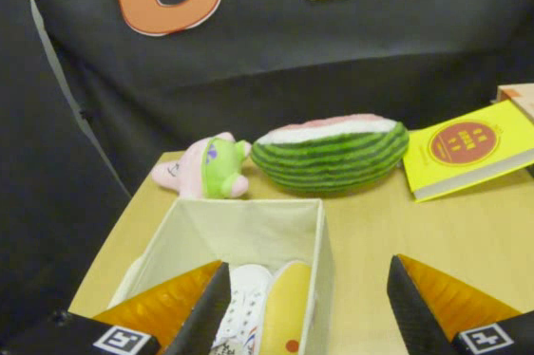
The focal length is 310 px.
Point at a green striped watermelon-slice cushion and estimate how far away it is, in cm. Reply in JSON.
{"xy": [332, 152], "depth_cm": 49.5}
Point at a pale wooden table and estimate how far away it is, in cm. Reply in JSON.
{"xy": [526, 244], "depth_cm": 37.5}
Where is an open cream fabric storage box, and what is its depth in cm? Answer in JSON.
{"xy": [298, 220], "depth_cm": 34.1}
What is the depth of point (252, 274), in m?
0.407
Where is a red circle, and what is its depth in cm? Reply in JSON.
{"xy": [471, 147], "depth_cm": 52.1}
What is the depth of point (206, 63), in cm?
70.1
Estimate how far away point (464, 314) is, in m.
0.085
